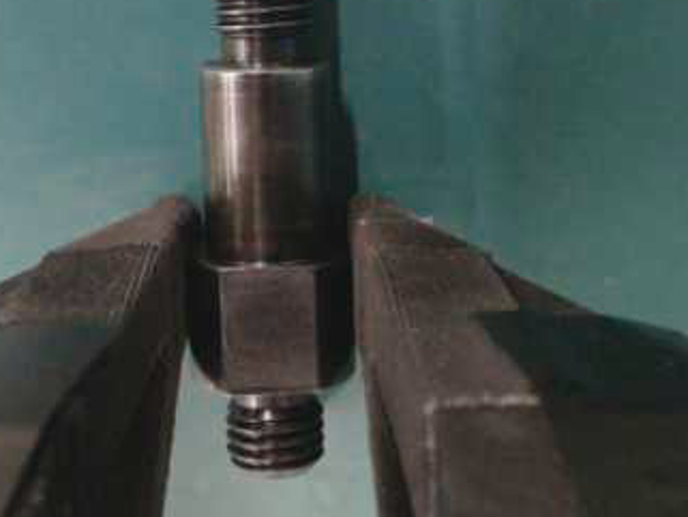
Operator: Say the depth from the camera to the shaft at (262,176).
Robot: 16 centimeters
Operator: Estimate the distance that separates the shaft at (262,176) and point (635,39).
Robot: 4 centimeters
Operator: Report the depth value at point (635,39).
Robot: 15 centimeters
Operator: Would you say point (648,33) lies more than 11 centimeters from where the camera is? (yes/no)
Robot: yes
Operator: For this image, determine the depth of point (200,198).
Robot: 15 centimeters
